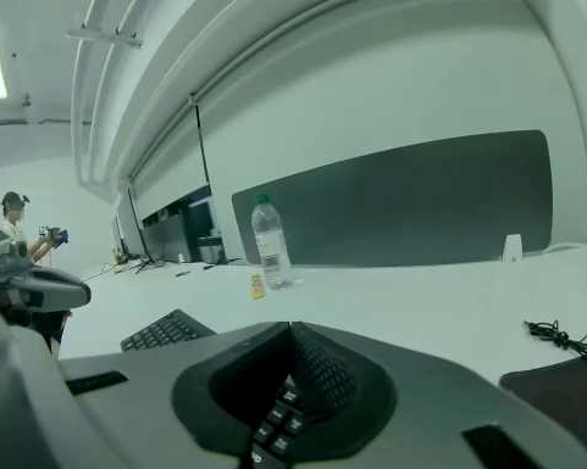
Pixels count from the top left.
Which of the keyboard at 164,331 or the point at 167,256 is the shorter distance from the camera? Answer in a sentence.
For the keyboard at 164,331 versus the point at 167,256, closer to the camera is the keyboard at 164,331.
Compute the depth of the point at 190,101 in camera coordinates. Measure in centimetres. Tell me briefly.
The depth of the point at 190,101 is 95.3 cm.
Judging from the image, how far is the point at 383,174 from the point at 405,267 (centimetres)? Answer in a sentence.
The straight-line distance between the point at 383,174 and the point at 405,267 is 20.4 cm.
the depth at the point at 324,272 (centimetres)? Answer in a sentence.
The camera sees the point at 324,272 at a depth of 45.4 cm.
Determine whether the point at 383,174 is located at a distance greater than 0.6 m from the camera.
no
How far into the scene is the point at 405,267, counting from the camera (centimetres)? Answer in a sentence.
From the viewpoint of this photo, the point at 405,267 is 36.5 cm away.
